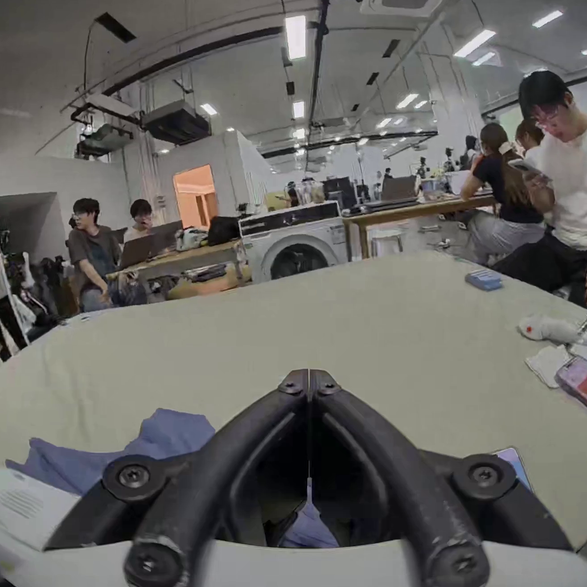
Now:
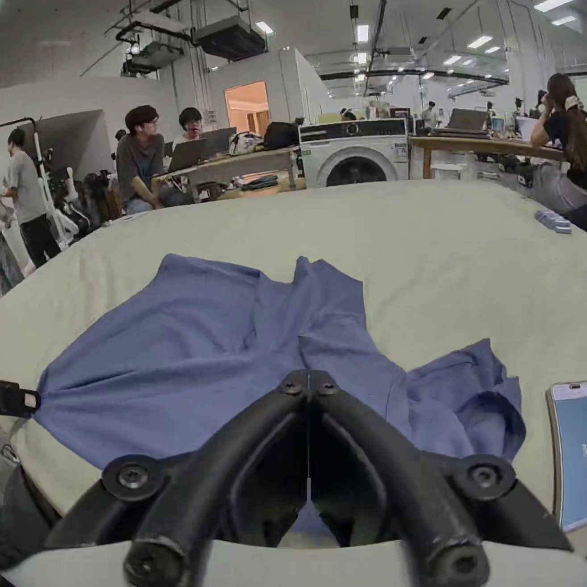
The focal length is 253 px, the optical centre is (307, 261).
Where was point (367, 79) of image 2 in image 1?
[307, 152]
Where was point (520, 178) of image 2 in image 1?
[460, 224]
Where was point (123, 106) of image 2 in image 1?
[75, 192]
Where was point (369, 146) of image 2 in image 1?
[307, 233]
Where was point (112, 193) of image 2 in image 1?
[67, 281]
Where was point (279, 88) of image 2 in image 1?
[224, 171]
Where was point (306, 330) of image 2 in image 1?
hidden
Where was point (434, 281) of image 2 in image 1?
[360, 381]
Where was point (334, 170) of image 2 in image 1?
[276, 258]
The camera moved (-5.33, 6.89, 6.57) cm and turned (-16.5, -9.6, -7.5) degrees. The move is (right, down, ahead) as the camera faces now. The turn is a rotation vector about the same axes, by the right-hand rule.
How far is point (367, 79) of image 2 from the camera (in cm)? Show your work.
Match in image 1: (307, 152)
Lens distortion: too large to triangulate
Estimated depth ~ 631.8 cm
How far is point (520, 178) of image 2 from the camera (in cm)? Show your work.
Match in image 1: (460, 224)
Lens distortion: too large to triangulate
Estimated depth ~ 285.8 cm
